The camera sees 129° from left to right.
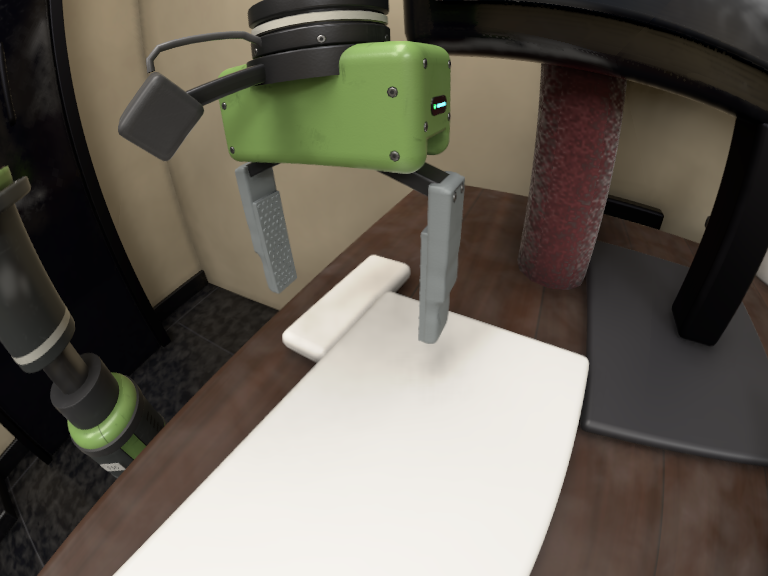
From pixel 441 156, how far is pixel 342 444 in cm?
71.7

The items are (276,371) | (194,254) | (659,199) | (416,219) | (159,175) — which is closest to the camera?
(276,371)

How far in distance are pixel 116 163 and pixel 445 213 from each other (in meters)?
1.530

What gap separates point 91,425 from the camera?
1.118 feet

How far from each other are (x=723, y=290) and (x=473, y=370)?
23.1 centimetres

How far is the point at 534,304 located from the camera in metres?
0.302

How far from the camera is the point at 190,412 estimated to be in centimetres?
22.0

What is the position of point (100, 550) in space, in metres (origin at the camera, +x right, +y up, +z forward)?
(-0.188, -0.174, 0.120)

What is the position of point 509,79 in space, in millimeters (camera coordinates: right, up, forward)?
(258, 428, 578)

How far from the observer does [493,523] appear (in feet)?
0.445

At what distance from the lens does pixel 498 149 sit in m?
0.681

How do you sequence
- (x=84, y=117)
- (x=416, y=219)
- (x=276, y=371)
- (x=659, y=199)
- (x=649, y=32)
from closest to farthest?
(x=649, y=32) → (x=276, y=371) → (x=416, y=219) → (x=659, y=199) → (x=84, y=117)

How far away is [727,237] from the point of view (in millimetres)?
166

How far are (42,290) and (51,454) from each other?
1249 millimetres

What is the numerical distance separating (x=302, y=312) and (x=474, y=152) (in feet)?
1.934

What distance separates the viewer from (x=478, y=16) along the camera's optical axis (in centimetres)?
17.1

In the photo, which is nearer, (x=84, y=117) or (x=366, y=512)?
(x=366, y=512)

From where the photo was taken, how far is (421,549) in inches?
5.07

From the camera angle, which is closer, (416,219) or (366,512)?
(366,512)

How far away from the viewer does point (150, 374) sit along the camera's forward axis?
3.853 feet

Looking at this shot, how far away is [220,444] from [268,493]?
69 mm

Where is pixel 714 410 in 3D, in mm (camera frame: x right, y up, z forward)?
(260, -96, 166)

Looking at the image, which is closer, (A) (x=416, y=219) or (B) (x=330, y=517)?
(B) (x=330, y=517)
